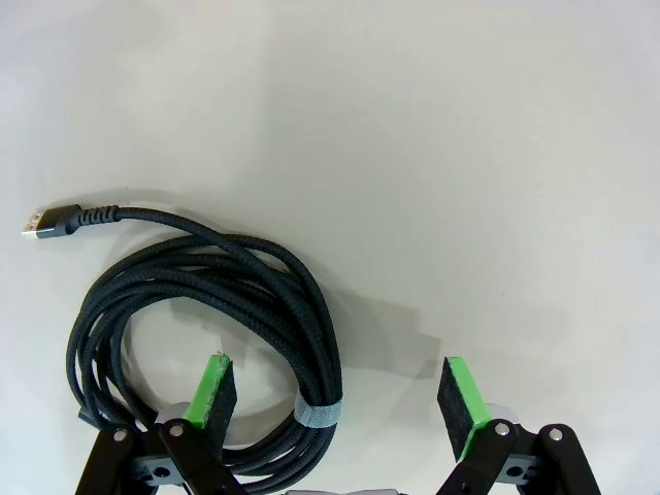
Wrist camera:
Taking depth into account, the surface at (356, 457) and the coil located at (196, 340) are 10.3 cm apart.
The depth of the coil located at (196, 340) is 15.5 cm.
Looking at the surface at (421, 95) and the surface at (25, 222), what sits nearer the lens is the surface at (421, 95).
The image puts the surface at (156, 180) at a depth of 12.9 cm.
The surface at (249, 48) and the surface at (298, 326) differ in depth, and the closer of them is the surface at (249, 48).
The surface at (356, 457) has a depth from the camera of 18.0 cm.
